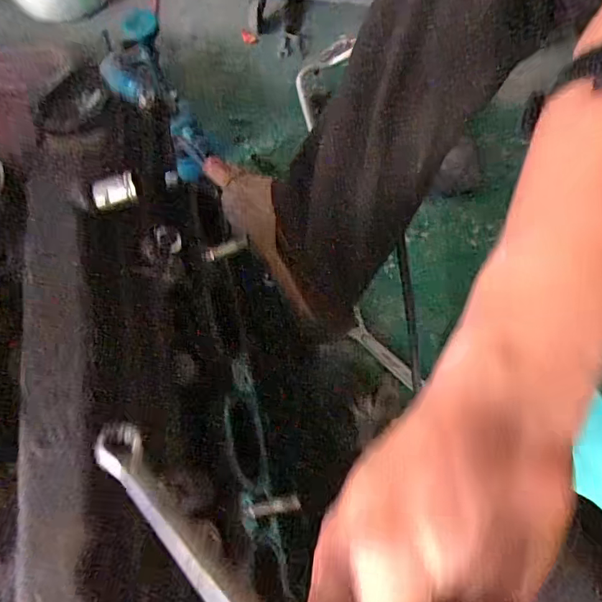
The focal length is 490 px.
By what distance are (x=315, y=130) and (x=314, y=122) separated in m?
0.046

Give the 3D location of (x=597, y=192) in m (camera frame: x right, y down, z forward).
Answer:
(0.117, -0.043, 0.193)

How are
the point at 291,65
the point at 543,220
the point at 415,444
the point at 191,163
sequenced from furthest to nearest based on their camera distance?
the point at 291,65 > the point at 191,163 > the point at 543,220 > the point at 415,444

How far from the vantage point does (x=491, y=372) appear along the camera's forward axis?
17.0 cm

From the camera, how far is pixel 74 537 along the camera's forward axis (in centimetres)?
21.5

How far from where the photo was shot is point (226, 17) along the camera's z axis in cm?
121.1

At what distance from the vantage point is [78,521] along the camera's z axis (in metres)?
0.218

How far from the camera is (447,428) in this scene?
15.9 cm

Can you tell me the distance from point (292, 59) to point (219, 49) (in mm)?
177

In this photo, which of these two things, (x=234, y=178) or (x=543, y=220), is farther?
(x=234, y=178)

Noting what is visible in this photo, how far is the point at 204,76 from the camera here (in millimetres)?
1159

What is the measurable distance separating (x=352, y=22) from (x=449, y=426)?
1247 millimetres

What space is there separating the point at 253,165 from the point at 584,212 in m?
0.913

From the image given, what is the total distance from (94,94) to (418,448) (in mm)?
282

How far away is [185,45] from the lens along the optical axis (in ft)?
3.688

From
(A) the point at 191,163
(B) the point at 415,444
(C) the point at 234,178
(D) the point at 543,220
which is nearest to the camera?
(B) the point at 415,444

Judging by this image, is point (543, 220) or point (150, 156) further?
point (150, 156)

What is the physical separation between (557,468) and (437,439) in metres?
0.046

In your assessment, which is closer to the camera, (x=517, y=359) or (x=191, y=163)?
(x=517, y=359)

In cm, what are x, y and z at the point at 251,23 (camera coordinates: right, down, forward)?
(-12.4, -69.7, 122.7)

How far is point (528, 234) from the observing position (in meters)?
0.203

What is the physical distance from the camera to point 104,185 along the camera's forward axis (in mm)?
289

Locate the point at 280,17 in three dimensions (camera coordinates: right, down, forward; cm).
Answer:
(-5.2, -70.5, 121.4)
